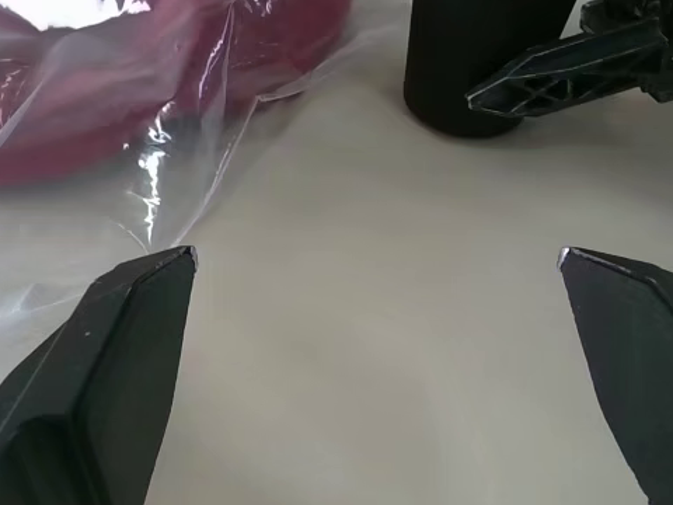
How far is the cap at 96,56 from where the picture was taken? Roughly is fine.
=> Roughly 187 millimeters from the viewpoint.
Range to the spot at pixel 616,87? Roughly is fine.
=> Roughly 211 millimeters from the viewpoint.
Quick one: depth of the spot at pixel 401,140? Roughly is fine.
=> 233 millimeters or so.
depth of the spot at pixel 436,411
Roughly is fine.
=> I'd estimate 161 millimeters.
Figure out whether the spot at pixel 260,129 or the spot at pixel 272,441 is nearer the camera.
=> The closer one is the spot at pixel 272,441.
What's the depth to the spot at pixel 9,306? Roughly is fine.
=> Approximately 166 millimeters.
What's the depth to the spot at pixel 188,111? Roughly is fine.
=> About 192 millimeters.
